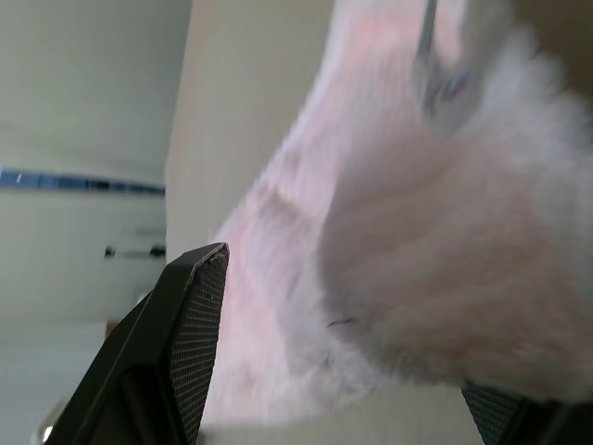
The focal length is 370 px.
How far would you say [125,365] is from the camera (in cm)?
5.9

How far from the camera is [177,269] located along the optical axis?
78mm

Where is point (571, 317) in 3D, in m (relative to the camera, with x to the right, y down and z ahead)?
(0.058, 0.021, 0.077)

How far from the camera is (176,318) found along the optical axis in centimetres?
6.6

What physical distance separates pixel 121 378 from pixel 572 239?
0.312 feet

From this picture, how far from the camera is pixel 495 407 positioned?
0.072m

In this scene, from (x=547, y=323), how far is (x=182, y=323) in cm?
7.7

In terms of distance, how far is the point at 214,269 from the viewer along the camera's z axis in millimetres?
90

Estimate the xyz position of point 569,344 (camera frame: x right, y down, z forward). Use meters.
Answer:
(0.056, 0.026, 0.075)

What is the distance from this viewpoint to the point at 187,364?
69 mm

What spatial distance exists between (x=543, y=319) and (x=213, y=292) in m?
0.075

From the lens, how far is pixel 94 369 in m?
0.060

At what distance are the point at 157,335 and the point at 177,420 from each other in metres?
0.017

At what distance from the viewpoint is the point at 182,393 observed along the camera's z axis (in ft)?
0.217

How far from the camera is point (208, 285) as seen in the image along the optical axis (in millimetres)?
84

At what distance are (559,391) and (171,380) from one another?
0.227 ft

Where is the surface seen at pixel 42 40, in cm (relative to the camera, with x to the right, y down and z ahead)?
(-59.7, -41.6, 82.8)
